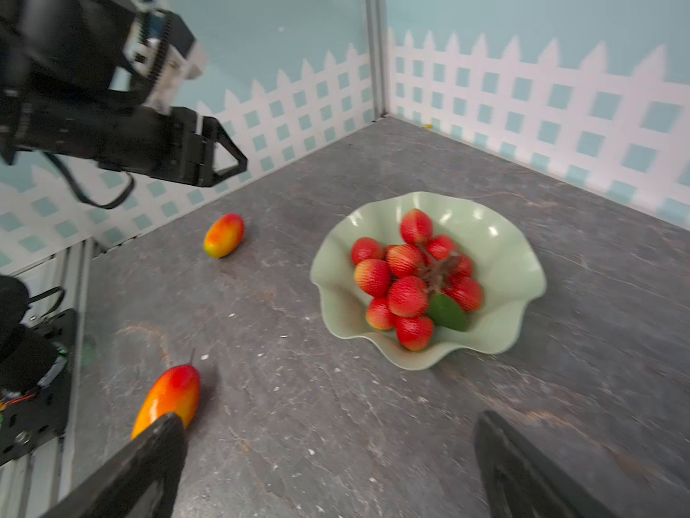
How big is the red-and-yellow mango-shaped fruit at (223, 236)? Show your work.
True size: about 7.5 cm
Edges: (207, 253), (242, 218)
Apparent size = sqrt((242 - 207)^2 + (253 - 218)^2) = 49 px
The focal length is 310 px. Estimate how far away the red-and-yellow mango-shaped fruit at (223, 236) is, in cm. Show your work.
Distance = focal length * true size / apparent size = 310 * 7.5 / 49 = 47.4 cm
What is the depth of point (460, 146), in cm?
57.9
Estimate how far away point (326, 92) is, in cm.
72.4
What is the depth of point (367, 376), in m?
0.317
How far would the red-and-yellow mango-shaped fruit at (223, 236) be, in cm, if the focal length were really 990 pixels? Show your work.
Distance = focal length * true size / apparent size = 990 * 7.5 / 49 = 151.5 cm
